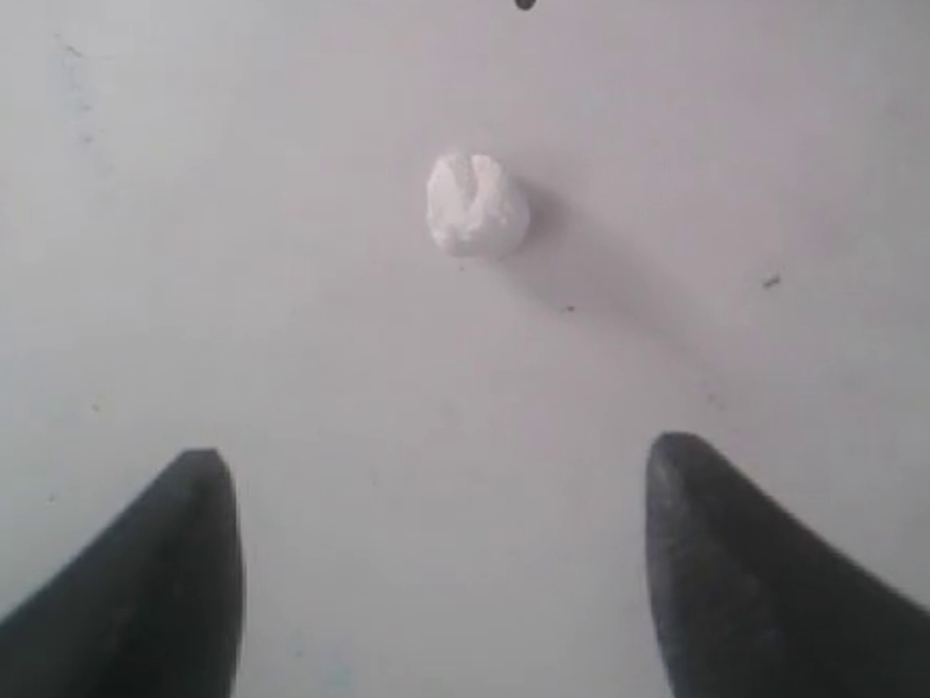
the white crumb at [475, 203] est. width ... 2.0 centimeters
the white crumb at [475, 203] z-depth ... 20.1 centimeters
